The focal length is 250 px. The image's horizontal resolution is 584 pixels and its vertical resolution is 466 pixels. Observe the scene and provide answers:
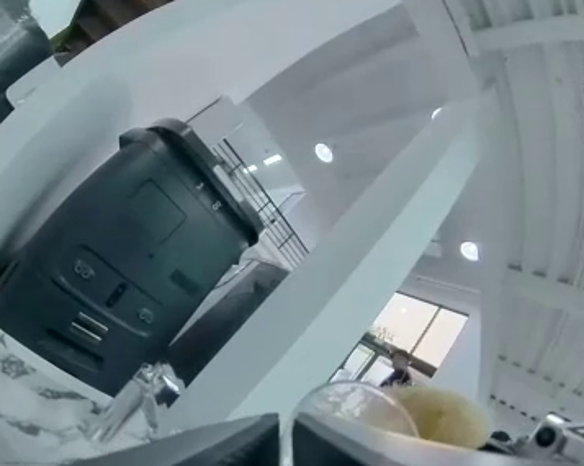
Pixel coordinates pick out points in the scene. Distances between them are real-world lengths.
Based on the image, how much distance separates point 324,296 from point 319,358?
0.568ft

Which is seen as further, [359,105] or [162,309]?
[359,105]

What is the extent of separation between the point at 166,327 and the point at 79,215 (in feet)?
1.42

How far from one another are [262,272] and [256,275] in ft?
0.12

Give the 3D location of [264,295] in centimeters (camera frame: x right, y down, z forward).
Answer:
(-11.6, 25.5, 99.4)

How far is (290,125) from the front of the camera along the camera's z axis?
498.4 cm

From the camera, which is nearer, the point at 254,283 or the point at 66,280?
the point at 66,280

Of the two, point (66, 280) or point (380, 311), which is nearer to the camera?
point (66, 280)

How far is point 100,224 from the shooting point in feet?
1.89

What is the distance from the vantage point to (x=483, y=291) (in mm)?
2044

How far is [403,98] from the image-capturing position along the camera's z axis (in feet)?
10.86

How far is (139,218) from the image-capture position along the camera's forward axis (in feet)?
2.09

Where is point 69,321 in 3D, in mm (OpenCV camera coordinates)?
(-623, 210, 514)

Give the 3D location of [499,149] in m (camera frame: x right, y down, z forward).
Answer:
(1.275, -0.586, 1.314)

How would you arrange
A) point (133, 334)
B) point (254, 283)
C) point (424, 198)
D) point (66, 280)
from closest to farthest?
point (66, 280)
point (133, 334)
point (424, 198)
point (254, 283)

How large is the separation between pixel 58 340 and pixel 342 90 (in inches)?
175.25

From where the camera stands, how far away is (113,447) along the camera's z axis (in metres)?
0.22

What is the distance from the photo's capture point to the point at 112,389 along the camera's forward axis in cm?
58.5

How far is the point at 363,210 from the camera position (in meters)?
0.87

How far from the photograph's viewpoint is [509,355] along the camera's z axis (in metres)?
2.29

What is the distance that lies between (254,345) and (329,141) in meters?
4.61

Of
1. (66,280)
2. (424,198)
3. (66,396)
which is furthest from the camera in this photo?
(424,198)

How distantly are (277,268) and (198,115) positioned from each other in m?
1.47
